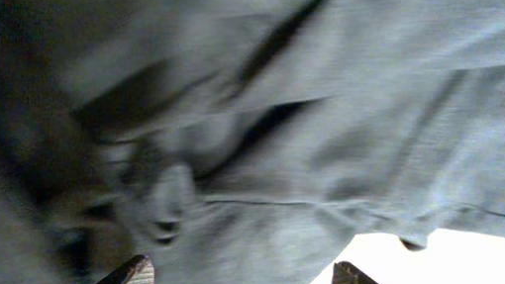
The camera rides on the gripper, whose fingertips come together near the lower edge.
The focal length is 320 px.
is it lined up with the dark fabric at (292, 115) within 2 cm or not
nope
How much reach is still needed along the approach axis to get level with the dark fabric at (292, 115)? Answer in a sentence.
The dark fabric at (292, 115) lies ahead of the gripper tips, along the gripper axis, by 0.05 m.
